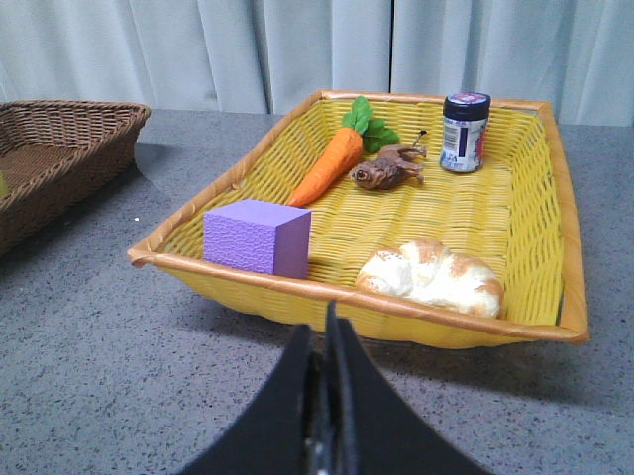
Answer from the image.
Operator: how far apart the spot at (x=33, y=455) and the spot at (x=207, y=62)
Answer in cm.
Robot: 60.9
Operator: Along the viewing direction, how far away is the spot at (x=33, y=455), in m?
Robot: 0.294
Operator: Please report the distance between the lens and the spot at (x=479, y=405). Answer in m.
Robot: 0.306
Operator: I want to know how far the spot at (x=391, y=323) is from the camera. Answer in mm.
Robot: 302
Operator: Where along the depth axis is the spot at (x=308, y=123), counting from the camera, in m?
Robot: 0.580
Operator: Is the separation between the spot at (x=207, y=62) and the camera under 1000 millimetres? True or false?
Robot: true
